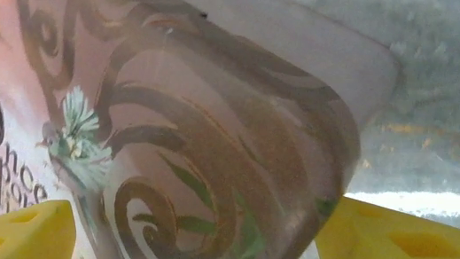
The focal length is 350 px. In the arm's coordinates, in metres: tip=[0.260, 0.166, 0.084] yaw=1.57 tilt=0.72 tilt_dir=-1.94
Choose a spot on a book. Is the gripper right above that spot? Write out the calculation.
Book: pixel (171, 119)
Spot straight below the gripper: (194, 214)
Offset right in the picture ≈ 0.000 m
Offset up in the picture ≈ 0.029 m
Picture right, in the arm's axes = (cos(yaw), sin(yaw)) = (cos(1.57), sin(1.57)) = (0.001, 1.000)
Picture up, in the arm's axes = (-sin(yaw), cos(yaw)) = (-1.000, 0.001)
Move = offset right × picture right + offset up × picture up = 0.000 × (0.001, 1.000) + 0.029 × (-1.000, 0.001) = (-0.029, 0.000) m
Target = tip + move = (0.260, 0.166) + (-0.029, 0.000) = (0.231, 0.166) m
Distance to move = √((-0.029)² + 0.000²) = 0.029 m
Lined up (within 0.02 m)? 0.029 ≥ 0.02, so no
